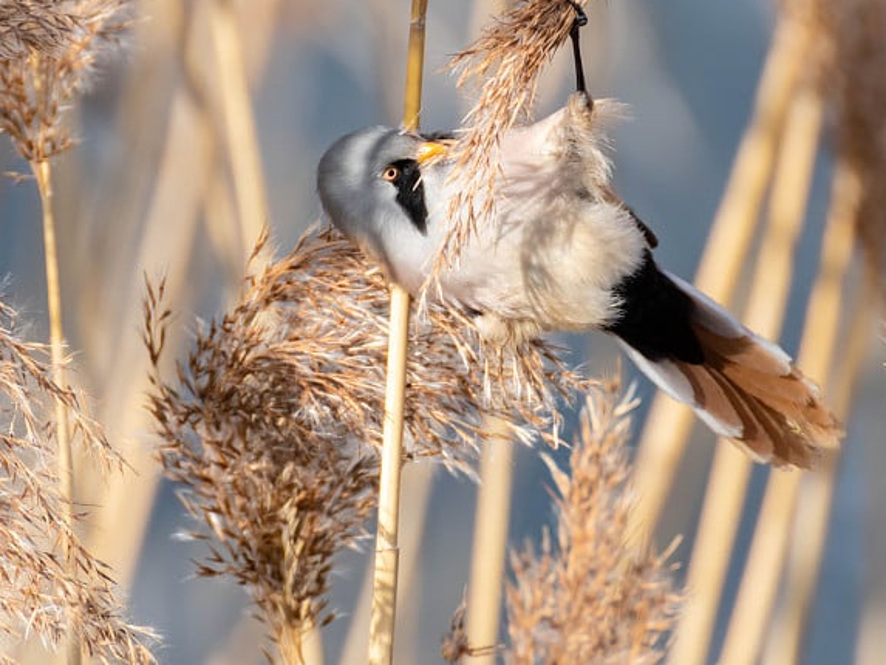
- distance camera to the bird at [568, 268]: 41.0 cm
- the bird at [568, 268] width across: 4.9 cm
- estimated width of the fluffy reed seed head at [319, 416]: 6.4 cm
